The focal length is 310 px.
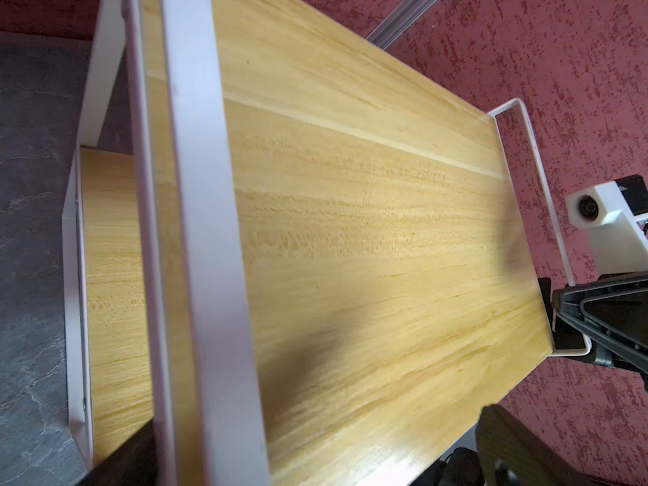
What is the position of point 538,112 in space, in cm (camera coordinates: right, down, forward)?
(38.2, -21.7, 54.3)

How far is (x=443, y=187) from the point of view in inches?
7.41

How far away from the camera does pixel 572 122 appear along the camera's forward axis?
514mm

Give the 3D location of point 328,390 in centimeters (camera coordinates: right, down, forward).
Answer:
(0.2, 4.7, 10.4)

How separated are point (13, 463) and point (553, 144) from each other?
81.1 centimetres

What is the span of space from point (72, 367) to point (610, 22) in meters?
0.816

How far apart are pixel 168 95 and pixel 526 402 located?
89.6 cm

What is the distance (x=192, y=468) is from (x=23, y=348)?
1.132 feet

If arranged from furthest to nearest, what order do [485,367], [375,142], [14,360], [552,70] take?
[552,70] > [14,360] > [485,367] > [375,142]

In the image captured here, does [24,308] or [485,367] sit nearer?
[485,367]

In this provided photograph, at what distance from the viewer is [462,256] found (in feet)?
0.610

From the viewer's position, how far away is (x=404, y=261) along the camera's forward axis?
0.482 feet

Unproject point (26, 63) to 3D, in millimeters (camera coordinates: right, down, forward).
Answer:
(-328, -185, 349)

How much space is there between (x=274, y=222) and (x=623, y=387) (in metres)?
0.790

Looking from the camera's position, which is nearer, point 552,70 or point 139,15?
point 139,15

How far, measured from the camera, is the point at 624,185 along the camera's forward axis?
243mm

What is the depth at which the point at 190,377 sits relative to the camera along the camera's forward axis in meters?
0.073

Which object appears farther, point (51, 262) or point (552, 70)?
point (552, 70)

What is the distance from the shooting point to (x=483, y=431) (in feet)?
0.302

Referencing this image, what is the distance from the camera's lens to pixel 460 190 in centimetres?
20.1

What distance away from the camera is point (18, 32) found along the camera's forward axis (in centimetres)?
36.3

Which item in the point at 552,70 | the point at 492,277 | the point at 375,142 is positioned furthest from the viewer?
the point at 552,70
